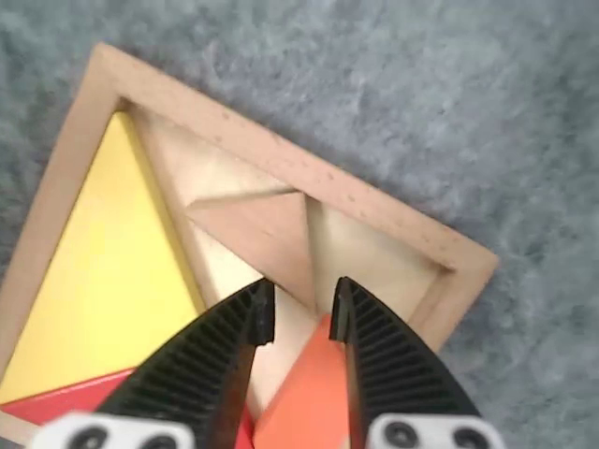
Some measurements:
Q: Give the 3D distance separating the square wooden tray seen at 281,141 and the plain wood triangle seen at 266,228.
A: 0.9 in
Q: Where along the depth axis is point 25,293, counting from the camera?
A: 4.9 in
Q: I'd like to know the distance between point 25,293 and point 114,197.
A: 1.6 in
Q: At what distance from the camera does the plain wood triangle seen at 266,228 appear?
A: 4.6 in
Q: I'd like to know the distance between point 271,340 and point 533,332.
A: 3.3 in
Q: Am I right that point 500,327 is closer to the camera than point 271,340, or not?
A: no
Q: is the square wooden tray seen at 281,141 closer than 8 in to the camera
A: yes
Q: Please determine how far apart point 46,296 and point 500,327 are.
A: 5.5 in
